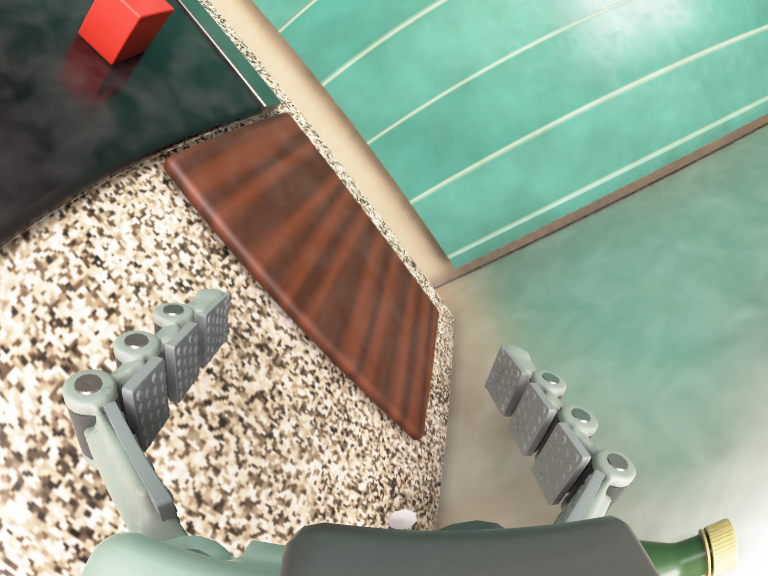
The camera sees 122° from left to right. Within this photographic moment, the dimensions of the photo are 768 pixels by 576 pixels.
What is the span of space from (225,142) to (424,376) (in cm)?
31.9

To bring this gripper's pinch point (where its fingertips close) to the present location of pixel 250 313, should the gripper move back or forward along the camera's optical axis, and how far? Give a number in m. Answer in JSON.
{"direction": "forward", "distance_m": 0.106}

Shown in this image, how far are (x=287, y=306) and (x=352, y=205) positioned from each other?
0.639 ft

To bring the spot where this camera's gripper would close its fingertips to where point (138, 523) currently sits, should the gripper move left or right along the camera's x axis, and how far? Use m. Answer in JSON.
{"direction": "left", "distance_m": 0.037}

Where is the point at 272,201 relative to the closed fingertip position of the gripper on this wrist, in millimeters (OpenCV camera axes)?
(-91, -100, 155)

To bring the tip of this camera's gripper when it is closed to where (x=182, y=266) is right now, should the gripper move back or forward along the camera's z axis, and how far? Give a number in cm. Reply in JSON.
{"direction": "forward", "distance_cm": 7.0}

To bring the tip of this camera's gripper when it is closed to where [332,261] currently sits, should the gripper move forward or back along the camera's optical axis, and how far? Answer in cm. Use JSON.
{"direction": "forward", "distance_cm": 19.6}

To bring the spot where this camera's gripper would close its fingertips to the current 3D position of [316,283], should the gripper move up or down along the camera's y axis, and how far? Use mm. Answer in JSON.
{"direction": "up", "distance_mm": 27}

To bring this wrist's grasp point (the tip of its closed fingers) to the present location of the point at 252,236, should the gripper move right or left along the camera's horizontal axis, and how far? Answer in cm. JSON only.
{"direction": "left", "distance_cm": 9.4}

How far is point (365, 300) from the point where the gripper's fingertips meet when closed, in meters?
0.22

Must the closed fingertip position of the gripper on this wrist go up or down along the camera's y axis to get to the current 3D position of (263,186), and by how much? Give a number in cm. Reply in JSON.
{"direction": "up", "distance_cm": 11.4}

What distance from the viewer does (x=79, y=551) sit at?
0.298ft

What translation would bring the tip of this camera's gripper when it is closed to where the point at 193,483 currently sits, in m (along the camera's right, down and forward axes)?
(-0.099, 0.086, 0.014)

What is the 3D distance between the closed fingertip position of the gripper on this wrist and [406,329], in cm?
26.7

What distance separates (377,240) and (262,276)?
8.11 inches

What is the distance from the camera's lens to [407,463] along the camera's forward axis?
0.33 m

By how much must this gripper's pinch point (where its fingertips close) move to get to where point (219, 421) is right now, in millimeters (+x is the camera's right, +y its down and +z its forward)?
(-93, 59, 48)

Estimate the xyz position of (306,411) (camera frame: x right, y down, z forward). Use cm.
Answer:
(-5.9, 9.4, 25.8)

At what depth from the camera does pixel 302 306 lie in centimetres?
28.3

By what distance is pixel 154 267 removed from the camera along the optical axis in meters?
0.20
